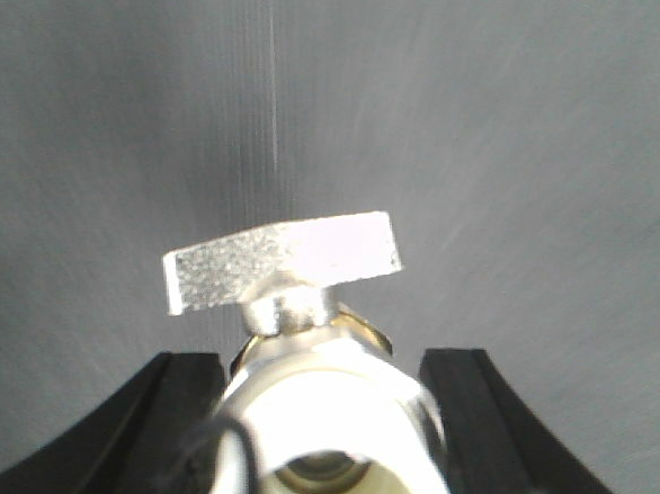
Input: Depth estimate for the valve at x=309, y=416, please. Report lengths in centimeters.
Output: 9.5cm or so.
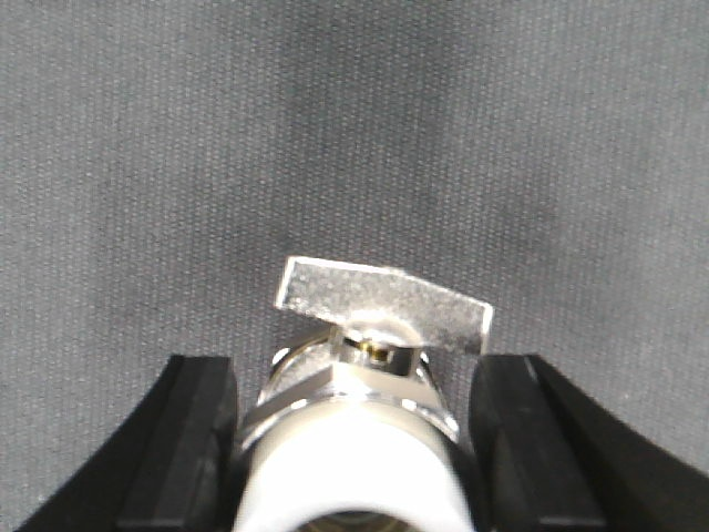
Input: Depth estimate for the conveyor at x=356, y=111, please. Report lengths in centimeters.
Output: 15.9cm or so.
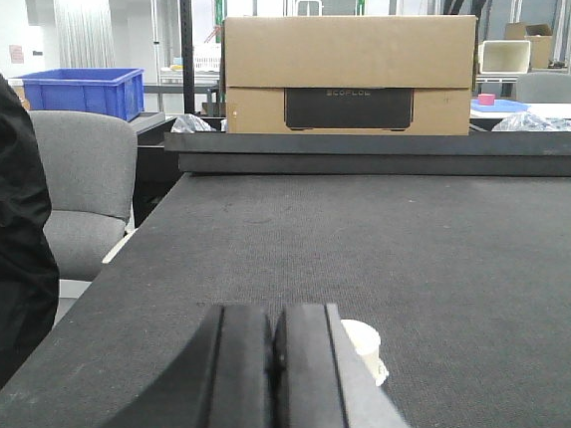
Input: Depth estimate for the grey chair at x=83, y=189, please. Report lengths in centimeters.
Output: 114.6cm or so.
